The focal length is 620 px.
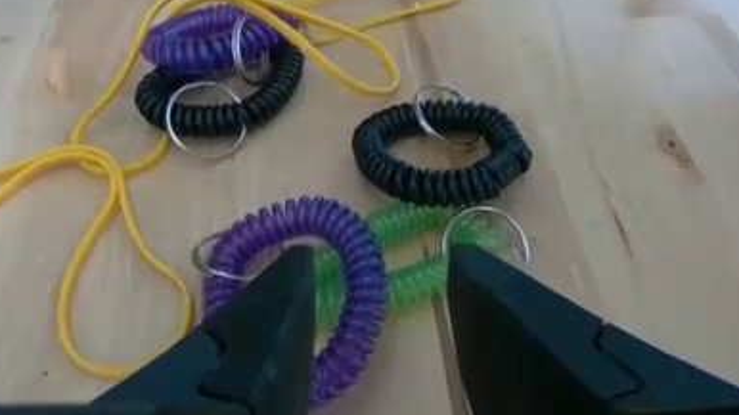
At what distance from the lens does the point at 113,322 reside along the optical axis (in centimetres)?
15.6

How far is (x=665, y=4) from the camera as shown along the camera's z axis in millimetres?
248

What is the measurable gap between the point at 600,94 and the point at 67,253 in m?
0.175

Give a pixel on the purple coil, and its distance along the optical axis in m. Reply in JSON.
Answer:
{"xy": [360, 285], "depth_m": 0.146}

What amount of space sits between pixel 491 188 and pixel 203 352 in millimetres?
117

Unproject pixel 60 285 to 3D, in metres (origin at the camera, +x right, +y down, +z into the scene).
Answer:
(-0.082, 0.021, 0.162)

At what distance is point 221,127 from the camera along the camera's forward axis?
0.191 metres

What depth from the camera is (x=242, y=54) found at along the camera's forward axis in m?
0.195

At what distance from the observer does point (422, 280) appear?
0.159 m

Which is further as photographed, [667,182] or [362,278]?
[667,182]

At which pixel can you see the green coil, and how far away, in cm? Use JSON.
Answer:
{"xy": [418, 247], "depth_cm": 17.1}

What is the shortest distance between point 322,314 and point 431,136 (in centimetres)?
7.2

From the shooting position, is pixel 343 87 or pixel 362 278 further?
pixel 343 87

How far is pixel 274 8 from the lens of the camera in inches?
9.00

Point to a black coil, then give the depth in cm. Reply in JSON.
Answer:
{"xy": [439, 152], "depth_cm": 19.4}

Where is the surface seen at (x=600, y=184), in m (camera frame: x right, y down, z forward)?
(0.068, -0.007, 0.188)

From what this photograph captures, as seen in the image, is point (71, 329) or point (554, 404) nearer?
point (554, 404)

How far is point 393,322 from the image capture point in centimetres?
15.8

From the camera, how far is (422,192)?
17.3 cm

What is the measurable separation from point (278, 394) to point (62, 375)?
0.102 metres
